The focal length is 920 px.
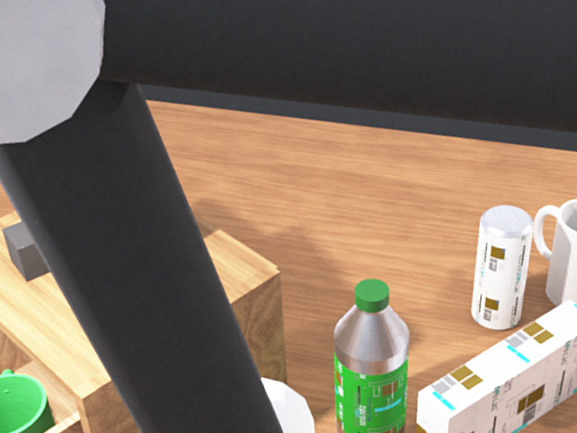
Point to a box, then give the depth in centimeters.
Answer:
(512, 380), 81.8 centimeters

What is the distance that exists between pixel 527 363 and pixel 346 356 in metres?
0.167

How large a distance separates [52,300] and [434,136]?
0.678 metres

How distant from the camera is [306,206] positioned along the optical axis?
1186mm

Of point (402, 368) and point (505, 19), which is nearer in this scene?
point (505, 19)

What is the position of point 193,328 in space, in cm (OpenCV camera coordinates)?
(-5.3, 6.3, 51.8)

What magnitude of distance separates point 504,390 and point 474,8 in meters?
0.499

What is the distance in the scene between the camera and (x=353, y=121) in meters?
2.541

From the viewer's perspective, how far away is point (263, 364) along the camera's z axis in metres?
0.858

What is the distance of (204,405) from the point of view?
547mm

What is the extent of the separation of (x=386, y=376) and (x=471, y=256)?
0.324 meters

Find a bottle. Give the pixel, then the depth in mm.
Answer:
(371,367), 801 mm

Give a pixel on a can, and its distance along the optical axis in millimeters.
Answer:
(501,267), 932 millimeters

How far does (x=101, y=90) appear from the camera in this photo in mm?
433

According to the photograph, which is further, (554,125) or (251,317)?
(251,317)

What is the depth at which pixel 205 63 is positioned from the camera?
406mm

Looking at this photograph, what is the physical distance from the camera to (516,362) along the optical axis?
2.720 feet

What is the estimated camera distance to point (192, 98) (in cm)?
268.2

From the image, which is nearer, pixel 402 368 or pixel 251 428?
pixel 251 428

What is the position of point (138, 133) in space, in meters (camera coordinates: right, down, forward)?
(-0.074, -0.041, 0.458)
